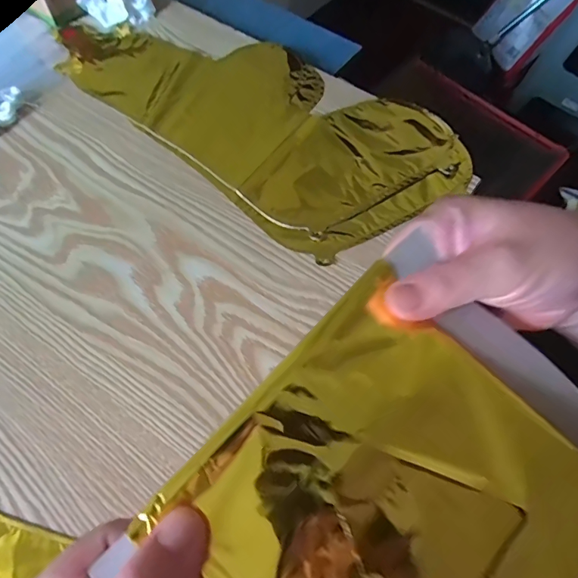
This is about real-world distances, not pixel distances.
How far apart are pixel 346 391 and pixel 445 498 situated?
0.187 ft

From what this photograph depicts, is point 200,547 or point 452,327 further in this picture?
point 452,327

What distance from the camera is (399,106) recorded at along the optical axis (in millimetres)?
481

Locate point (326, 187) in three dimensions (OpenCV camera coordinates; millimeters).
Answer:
(35, -95, 415)

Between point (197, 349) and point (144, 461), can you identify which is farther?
point (197, 349)

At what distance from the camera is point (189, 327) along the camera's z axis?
0.347m

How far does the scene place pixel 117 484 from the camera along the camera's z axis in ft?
0.960

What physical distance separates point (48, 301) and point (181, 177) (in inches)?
6.38

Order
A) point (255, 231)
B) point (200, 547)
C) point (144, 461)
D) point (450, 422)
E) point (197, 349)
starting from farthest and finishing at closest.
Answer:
point (255, 231) → point (197, 349) → point (144, 461) → point (450, 422) → point (200, 547)

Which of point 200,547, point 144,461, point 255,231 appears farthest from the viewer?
point 255,231

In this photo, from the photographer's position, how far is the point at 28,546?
0.274 meters

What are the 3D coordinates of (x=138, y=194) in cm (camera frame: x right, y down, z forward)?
(-14.0, -8.8, 41.2)

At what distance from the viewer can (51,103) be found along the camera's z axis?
0.465m

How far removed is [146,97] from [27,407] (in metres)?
0.331

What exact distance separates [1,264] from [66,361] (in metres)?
0.112

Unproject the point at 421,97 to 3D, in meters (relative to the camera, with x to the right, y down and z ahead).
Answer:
(0.297, -0.431, 0.995)

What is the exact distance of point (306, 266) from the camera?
0.377m

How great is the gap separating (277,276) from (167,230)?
108 millimetres

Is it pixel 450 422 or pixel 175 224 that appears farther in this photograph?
pixel 175 224

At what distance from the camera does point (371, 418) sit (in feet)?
0.620

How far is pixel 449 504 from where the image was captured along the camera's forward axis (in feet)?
0.579

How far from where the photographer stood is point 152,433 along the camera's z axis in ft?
1.011

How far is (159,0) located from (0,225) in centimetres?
35.6
